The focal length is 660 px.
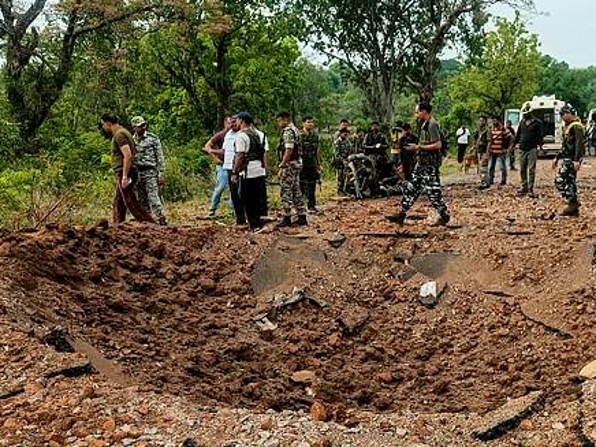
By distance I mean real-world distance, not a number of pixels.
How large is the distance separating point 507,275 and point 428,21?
2049 cm

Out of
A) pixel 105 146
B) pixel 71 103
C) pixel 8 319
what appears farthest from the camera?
pixel 71 103

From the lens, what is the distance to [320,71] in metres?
50.6

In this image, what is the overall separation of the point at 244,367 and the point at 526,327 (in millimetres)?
2562

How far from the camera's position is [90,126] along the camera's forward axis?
23174 mm

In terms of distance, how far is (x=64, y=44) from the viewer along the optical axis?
17.9 m

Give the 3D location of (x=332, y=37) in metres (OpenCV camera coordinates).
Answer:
(1.40, -7.44, 26.44)

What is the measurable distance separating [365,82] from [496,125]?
14629mm

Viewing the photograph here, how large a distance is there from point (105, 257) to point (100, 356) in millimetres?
2007

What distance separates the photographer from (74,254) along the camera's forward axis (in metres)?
6.07

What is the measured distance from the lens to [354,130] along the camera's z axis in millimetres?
15638

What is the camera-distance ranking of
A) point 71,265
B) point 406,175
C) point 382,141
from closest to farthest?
1. point 71,265
2. point 406,175
3. point 382,141

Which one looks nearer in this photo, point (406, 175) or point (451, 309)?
point (451, 309)

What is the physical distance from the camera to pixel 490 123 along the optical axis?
46.1 ft

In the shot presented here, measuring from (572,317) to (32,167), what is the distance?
10.8m

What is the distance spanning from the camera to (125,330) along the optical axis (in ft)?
17.0

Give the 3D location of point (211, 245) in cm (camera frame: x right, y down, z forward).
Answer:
(-95, 24, 722)

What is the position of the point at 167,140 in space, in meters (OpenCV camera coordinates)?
(-4.71, -3.01, 23.96)

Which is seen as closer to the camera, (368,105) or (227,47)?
(227,47)

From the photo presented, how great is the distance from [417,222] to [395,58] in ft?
61.9

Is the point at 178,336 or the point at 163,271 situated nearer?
the point at 178,336

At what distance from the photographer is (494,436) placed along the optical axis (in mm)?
3579

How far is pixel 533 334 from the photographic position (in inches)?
222
